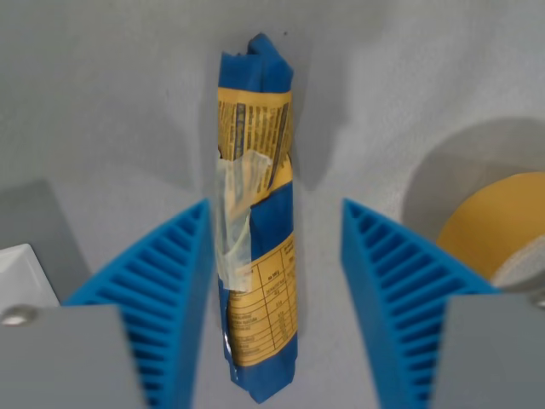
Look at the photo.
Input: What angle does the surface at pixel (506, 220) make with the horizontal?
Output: 88°.
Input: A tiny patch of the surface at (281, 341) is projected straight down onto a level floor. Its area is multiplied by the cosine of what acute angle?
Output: 48°.
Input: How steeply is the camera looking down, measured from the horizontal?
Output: 68°.
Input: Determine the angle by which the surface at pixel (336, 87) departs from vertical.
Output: 90°.
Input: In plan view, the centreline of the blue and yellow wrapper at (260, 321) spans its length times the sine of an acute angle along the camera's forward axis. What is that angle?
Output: 88°.
